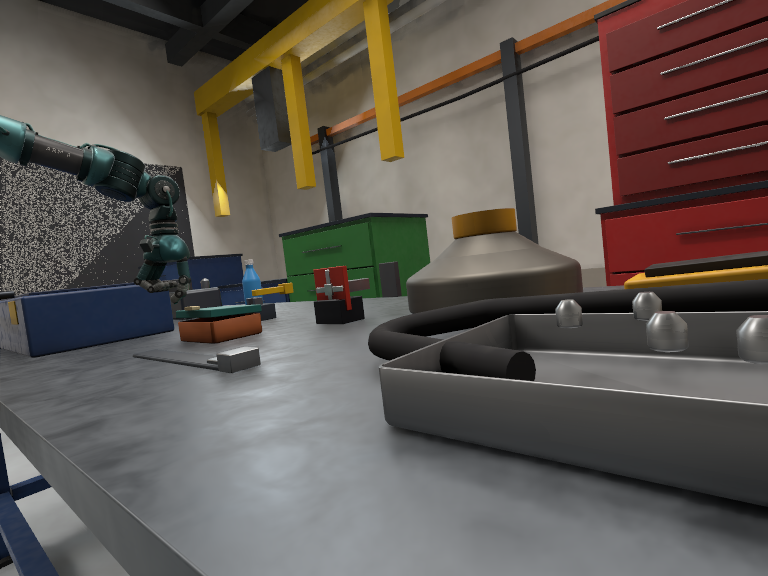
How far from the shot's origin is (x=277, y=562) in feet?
0.64

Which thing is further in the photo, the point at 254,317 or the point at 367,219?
the point at 367,219

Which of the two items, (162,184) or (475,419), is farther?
(162,184)

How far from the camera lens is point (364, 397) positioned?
0.43 metres

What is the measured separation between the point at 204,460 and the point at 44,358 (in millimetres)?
1012

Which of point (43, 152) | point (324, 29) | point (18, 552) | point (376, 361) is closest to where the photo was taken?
point (376, 361)

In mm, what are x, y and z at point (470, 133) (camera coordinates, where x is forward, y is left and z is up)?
(4202, -869, 1553)

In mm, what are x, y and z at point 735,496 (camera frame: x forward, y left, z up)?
(198, -166, -99)

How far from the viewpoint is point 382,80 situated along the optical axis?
3.56 metres

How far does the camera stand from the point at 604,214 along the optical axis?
1.79 metres

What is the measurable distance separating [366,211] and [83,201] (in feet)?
10.54

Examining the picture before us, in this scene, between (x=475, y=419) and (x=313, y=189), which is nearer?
(x=475, y=419)

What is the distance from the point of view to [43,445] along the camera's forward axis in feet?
1.38

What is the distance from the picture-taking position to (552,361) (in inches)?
18.34

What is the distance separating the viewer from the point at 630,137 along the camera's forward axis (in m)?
1.70

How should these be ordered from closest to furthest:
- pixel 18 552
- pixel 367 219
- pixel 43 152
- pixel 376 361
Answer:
pixel 376 361 → pixel 43 152 → pixel 18 552 → pixel 367 219

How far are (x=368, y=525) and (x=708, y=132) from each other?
1.92m

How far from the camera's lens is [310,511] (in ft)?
0.77

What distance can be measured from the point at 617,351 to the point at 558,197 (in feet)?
11.89

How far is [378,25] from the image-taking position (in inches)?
138.52

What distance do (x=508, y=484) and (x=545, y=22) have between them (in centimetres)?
436.6

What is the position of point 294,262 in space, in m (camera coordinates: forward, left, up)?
(3.165, 0.677, 0.193)

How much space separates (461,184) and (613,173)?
8.647 ft
